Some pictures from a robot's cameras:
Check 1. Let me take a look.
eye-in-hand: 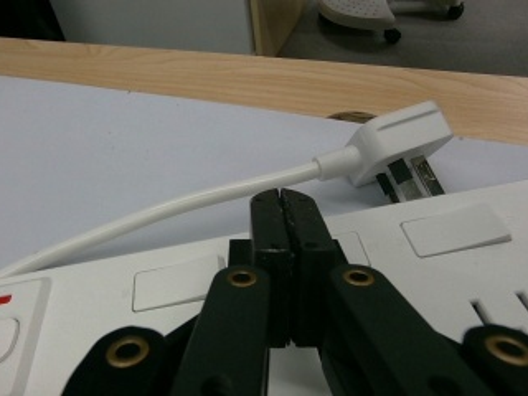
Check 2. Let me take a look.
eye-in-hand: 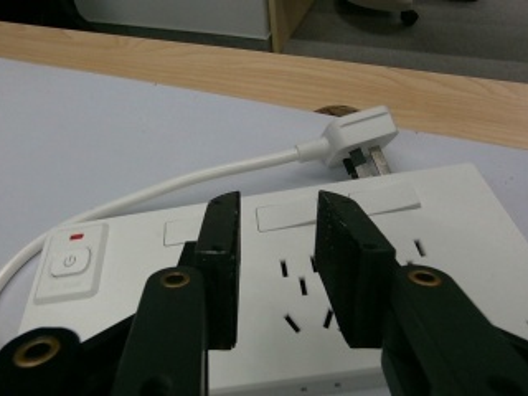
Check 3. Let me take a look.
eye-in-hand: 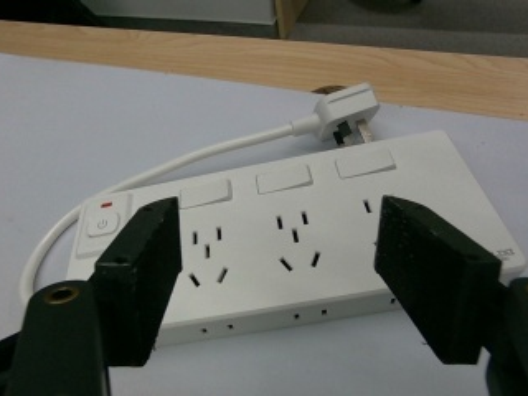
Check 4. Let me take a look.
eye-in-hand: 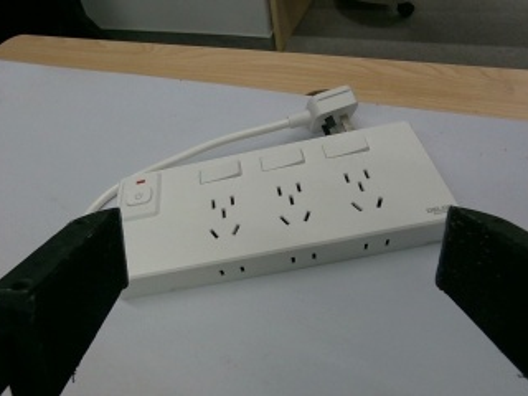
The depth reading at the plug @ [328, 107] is 11 in.
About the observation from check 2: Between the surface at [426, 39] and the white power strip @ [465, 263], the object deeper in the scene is the surface at [426, 39].
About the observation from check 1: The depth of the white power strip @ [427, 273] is 4 in.
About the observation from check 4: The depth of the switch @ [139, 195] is 10 in.
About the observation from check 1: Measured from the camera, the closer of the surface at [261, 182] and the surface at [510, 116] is the surface at [261, 182].
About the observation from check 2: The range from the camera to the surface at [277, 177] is 9 in.
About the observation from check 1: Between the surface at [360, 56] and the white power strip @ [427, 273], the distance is 60 in.
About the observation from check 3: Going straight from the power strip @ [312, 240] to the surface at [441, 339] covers 4 in.
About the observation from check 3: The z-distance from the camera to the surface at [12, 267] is 9 in.
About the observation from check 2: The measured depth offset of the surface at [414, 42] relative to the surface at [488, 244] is 50 in.
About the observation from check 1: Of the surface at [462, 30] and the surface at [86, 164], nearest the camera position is the surface at [86, 164].
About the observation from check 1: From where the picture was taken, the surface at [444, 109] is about 9 in away.
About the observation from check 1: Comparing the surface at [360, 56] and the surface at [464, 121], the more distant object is the surface at [360, 56].
